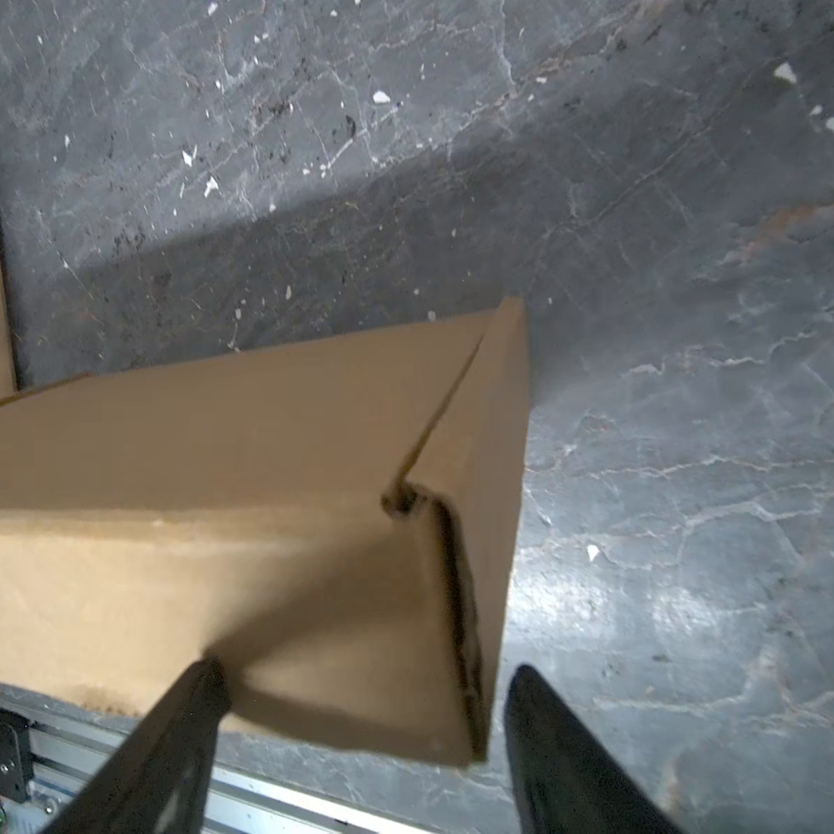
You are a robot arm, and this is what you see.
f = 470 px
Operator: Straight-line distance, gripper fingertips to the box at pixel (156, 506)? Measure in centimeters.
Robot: 5
